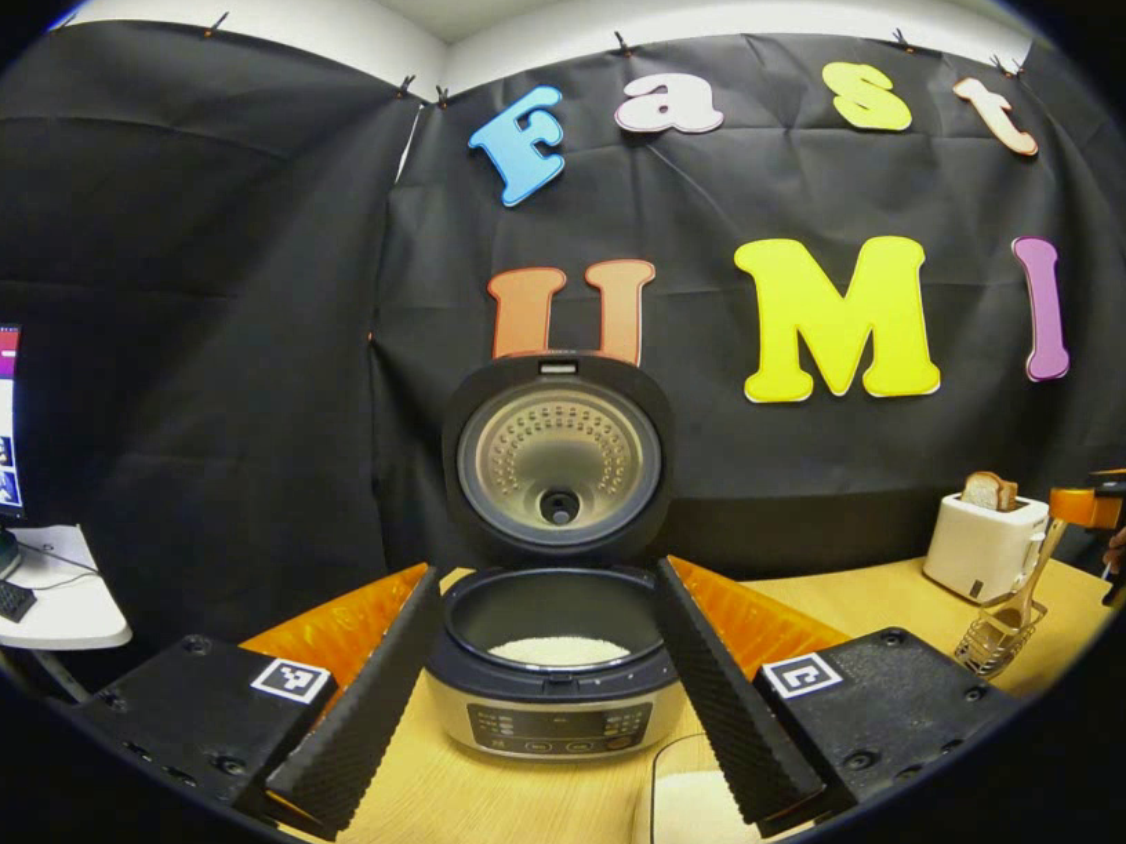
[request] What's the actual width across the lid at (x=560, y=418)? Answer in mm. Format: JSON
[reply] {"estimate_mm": 201}
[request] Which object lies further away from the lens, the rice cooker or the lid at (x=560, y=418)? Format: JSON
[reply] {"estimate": "lid"}
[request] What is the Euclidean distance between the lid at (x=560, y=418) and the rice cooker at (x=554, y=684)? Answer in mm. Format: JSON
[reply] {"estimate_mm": 246}
